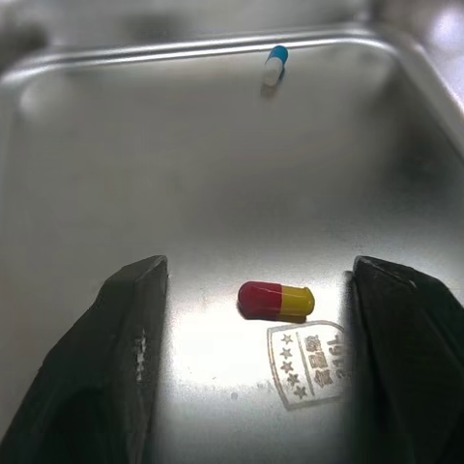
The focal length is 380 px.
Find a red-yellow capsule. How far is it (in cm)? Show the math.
Position in the image: (277, 299)
Endpoints: (238, 299), (313, 299)
Apparent size = 313 - 238 = 75 px
Real size ≈ 1.9 cm
Depth = focal length * real size / apparent size = 380 * 1.9 / 75 = 9.6 cm
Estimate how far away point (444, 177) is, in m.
0.125
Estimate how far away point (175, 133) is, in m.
0.138
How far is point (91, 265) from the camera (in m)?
0.109
